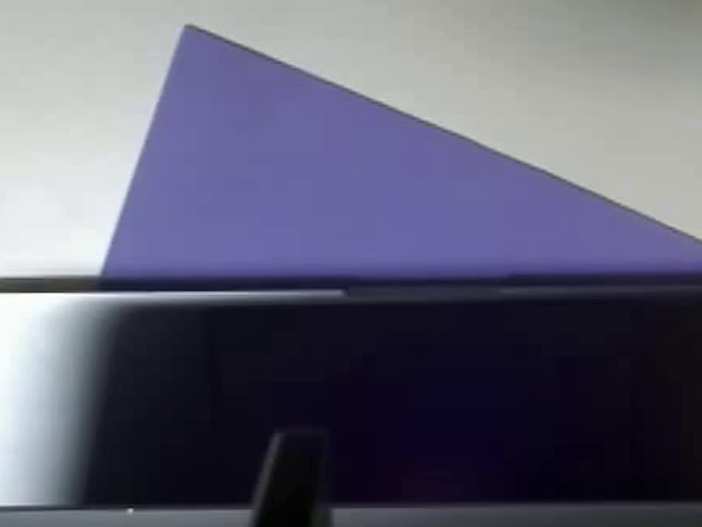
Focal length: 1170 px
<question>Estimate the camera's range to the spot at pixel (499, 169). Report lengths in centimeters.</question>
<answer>About 36.5 centimeters.</answer>
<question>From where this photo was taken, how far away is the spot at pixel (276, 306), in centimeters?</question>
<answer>Maybe 37.3 centimeters.</answer>
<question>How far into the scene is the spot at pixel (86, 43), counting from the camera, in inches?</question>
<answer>I'd say 14.5 inches.</answer>
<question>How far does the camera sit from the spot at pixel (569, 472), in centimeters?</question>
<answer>Looks like 37.8 centimeters.</answer>
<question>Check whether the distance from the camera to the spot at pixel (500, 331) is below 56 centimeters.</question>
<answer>yes</answer>
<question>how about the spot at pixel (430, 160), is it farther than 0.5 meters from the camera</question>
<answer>no</answer>
